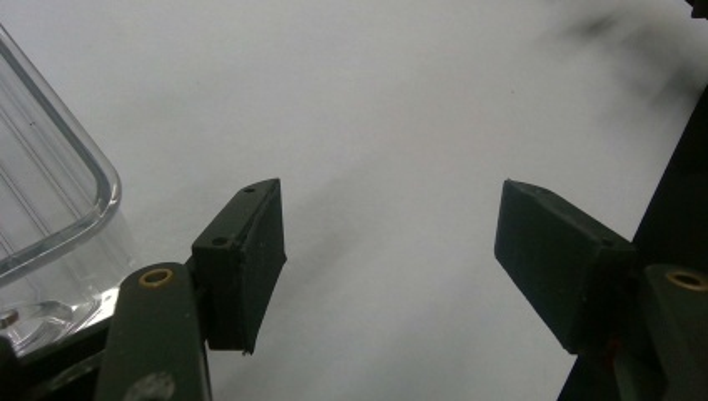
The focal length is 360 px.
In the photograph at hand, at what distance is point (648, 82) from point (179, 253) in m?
0.379

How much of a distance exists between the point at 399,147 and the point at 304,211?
6.4 cm

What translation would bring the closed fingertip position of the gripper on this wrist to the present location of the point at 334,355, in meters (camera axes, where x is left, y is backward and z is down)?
(0.017, -0.026, 0.057)

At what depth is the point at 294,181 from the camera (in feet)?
0.534

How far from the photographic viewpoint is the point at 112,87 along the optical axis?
0.155 metres

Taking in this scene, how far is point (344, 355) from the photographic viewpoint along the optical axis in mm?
139

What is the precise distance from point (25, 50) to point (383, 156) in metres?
0.160

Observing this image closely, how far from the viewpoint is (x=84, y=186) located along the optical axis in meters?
0.138

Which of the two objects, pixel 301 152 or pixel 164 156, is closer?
pixel 164 156

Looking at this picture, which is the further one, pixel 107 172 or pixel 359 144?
pixel 359 144

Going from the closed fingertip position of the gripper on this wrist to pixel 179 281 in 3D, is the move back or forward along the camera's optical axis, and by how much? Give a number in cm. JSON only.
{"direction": "back", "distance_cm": 4.5}

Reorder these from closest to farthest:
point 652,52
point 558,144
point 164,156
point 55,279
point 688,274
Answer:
point 688,274
point 55,279
point 164,156
point 558,144
point 652,52

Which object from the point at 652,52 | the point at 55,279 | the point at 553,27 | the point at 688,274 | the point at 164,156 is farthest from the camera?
the point at 652,52

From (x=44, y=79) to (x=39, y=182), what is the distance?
0.151 feet

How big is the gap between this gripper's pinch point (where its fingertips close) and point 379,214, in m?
0.058

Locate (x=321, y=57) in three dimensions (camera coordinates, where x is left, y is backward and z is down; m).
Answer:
(0.018, -0.199, -0.079)

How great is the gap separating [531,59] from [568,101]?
1.60 inches

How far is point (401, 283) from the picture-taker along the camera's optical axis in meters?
0.159

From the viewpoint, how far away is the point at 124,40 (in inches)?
6.52

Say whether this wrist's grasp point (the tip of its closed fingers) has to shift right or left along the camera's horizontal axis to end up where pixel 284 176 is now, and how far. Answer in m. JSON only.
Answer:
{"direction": "left", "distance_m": 0.041}

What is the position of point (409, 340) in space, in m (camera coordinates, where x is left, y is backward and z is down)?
(-0.023, -0.149, 0.057)

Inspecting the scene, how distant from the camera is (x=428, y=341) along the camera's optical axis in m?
0.151

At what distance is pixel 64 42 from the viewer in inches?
6.15

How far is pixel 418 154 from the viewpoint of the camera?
19.2 cm

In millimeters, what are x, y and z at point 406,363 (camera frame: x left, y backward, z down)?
(-21, -145, 65)

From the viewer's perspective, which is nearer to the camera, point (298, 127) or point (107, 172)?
point (107, 172)
